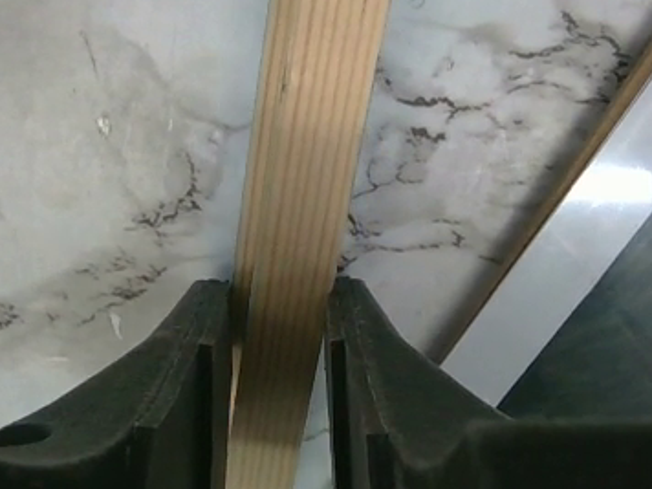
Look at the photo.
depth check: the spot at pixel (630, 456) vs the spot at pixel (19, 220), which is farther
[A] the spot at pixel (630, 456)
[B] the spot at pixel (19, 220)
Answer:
[B] the spot at pixel (19, 220)
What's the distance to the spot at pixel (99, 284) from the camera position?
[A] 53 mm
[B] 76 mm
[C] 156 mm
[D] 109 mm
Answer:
[C] 156 mm
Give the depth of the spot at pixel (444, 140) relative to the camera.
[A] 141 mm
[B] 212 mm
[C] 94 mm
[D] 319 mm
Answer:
[A] 141 mm
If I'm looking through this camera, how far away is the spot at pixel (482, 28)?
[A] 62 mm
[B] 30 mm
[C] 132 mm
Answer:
[C] 132 mm
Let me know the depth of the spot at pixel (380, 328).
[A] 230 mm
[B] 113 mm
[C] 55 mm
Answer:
[B] 113 mm
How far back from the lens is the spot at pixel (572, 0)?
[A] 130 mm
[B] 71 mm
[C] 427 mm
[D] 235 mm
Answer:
[A] 130 mm
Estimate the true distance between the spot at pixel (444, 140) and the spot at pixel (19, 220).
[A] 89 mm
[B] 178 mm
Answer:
[A] 89 mm
